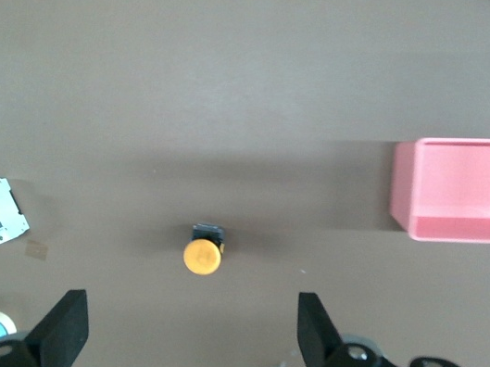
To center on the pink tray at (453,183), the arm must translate right.
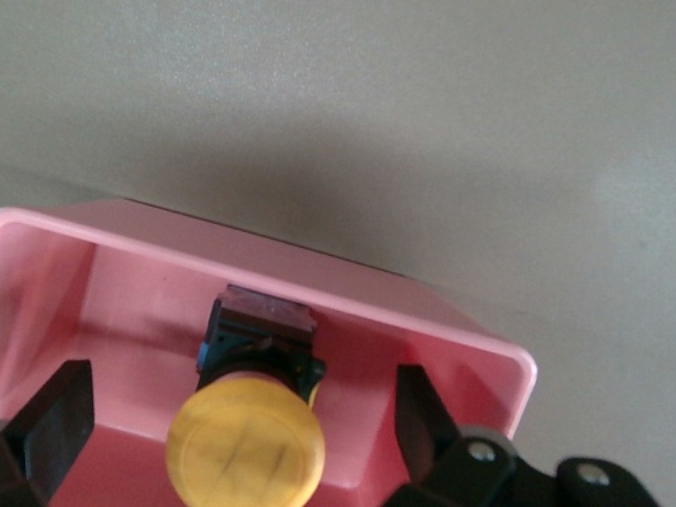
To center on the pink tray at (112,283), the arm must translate left.
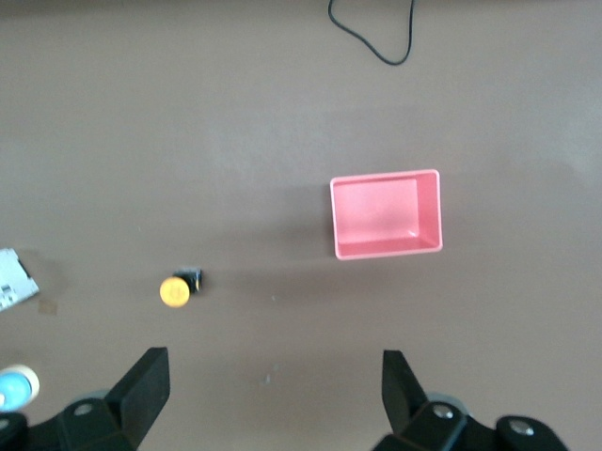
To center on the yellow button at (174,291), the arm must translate left.
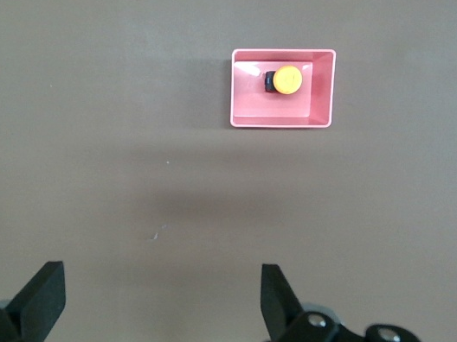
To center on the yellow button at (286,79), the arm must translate right.
